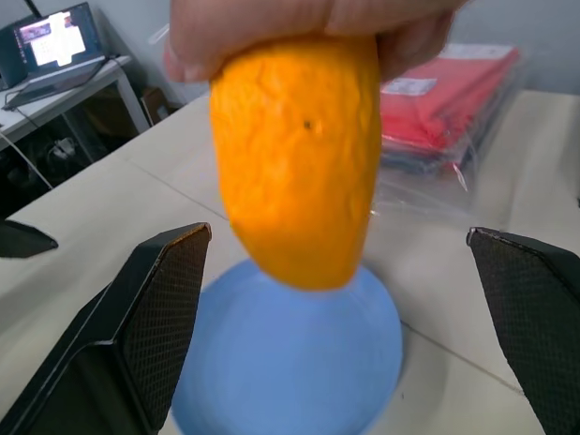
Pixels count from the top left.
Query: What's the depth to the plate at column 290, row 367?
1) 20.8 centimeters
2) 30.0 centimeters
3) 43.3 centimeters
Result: 2)
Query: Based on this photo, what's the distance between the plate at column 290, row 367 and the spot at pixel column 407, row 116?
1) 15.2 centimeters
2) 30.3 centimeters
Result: 2)
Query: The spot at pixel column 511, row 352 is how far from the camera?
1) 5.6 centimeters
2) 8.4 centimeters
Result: 2)
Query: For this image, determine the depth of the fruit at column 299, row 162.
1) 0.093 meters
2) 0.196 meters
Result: 1)
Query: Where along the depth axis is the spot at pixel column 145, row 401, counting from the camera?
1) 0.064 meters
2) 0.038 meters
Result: 1)
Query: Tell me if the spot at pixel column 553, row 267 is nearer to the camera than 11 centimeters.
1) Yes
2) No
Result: 1)
